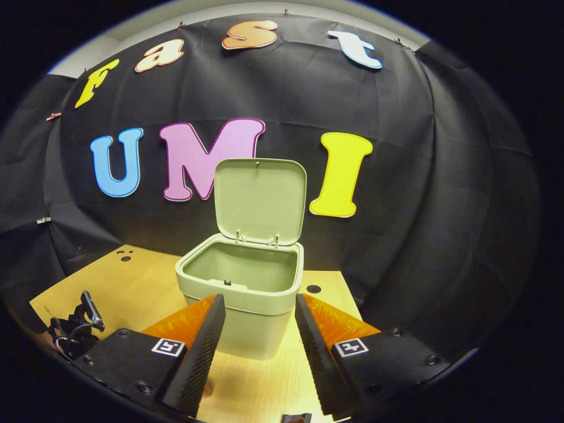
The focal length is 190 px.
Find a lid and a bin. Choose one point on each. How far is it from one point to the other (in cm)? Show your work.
Lid: at (260, 200), depth ≈ 37.8 cm
Bin: at (237, 294), depth ≈ 23.0 cm
Gap in the image plane ≈ 15.8 cm
Depth gap = 37.8 − 23.0 = 14.8 cm
Distance = √(gap in the image plane² + depth gap²) = √(15.8² + 14.8²) = 21.6 cm
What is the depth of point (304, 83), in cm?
39.8
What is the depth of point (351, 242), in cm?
61.3
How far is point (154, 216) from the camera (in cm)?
66.4
